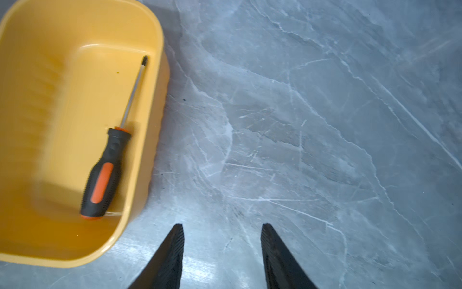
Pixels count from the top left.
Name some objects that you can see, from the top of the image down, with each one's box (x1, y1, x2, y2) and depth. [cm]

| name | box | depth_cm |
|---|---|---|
| yellow plastic bin | [0, 0, 169, 268] | 22.0 |
| black and orange screwdriver | [80, 56, 148, 219] | 17.7 |

